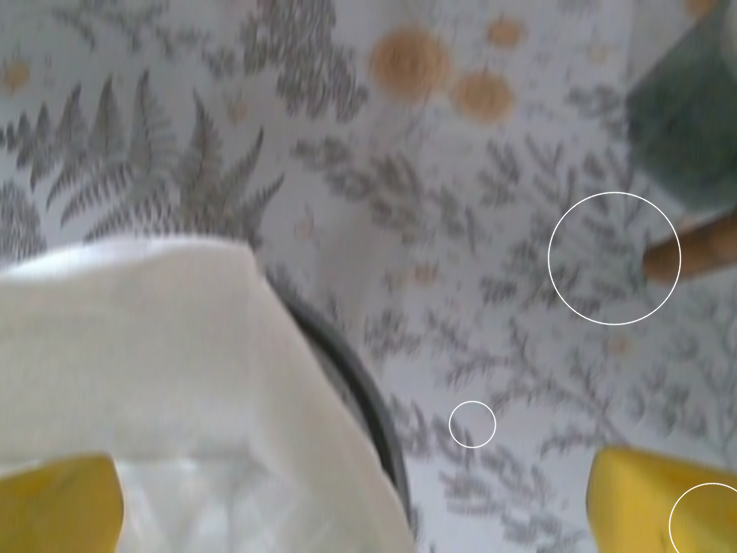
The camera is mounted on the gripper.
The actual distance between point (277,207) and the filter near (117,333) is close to 17.8 centimetres.
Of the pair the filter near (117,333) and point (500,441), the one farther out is point (500,441).
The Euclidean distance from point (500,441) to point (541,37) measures 20.7 centimetres.
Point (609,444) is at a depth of 28.0 centimetres.
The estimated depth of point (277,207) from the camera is 29.6 centimetres.
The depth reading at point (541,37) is 30.8 centimetres.
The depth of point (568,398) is 28.3 centimetres.
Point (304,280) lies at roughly 29.1 centimetres from the camera.
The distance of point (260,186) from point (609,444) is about 20.9 centimetres.
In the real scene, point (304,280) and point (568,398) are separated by 13.8 centimetres, point to point.
